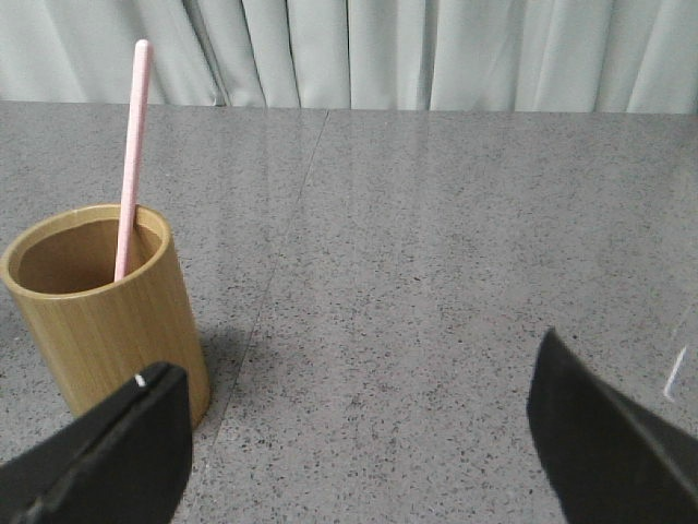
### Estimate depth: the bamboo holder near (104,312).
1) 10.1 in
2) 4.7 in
1)

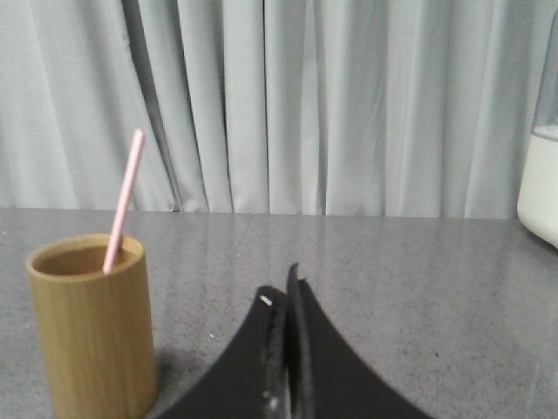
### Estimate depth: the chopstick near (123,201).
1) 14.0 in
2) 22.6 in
1)

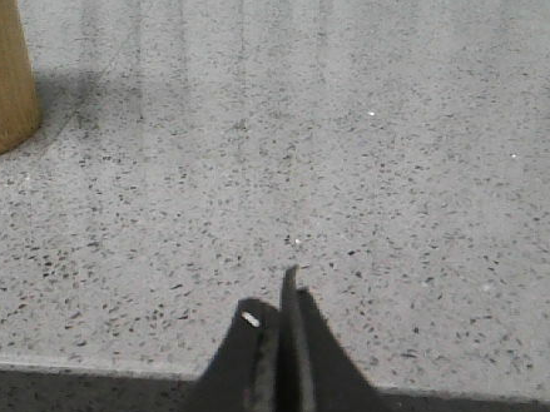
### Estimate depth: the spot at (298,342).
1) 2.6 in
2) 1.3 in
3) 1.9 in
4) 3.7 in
4)

